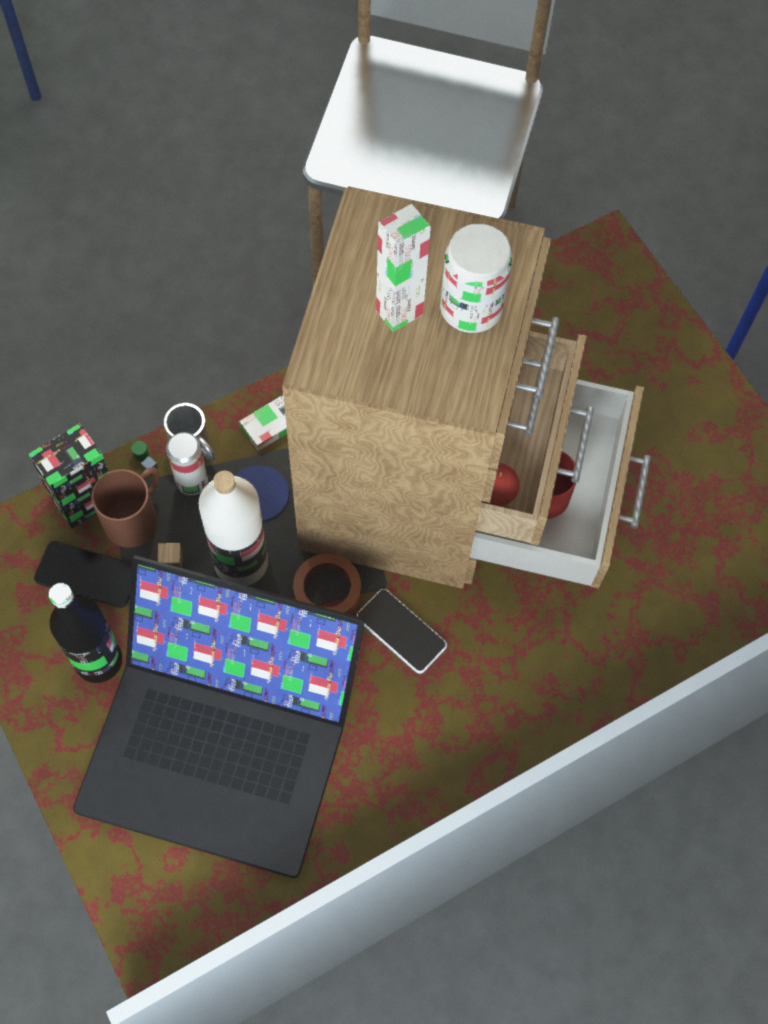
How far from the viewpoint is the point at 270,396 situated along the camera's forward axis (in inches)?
90.89

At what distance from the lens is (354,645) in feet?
6.461

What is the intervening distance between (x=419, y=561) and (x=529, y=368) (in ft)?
1.133

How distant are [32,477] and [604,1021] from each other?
167.4cm

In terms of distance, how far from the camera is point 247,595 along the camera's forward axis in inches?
77.25

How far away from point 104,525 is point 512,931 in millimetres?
1191

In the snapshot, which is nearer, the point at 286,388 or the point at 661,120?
the point at 286,388

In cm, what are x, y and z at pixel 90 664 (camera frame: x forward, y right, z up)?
(201.3, -43.9, -22.8)

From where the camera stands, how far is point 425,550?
2.066 meters

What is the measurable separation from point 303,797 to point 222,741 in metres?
0.151

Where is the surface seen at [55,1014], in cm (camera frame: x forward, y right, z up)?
(258.5, -63.1, -96.5)

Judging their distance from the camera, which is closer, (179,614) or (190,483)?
(179,614)

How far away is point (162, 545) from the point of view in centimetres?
215.5

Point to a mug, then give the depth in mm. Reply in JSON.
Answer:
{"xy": [123, 502], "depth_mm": 2218}

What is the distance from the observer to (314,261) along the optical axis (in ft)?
10.169

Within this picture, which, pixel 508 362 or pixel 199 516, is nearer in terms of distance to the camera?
pixel 508 362

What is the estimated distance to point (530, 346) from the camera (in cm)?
204.0

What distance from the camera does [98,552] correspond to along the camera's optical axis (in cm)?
218.7
